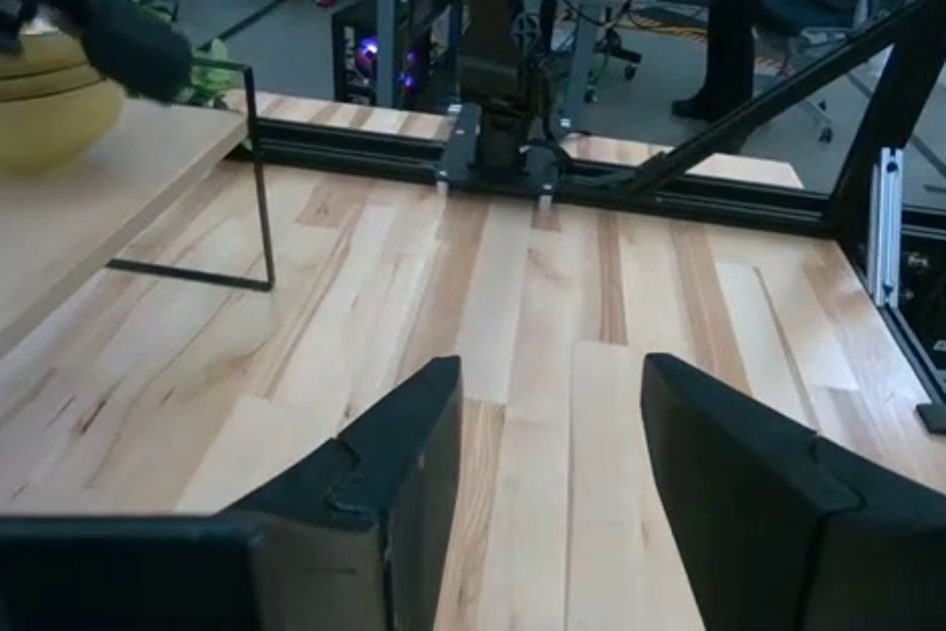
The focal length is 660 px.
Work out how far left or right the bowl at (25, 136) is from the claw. It comes to 24.5 centimetres left.
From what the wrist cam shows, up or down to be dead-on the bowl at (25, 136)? In the picture, up.
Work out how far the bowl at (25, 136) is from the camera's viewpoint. 32.0 centimetres from the camera.
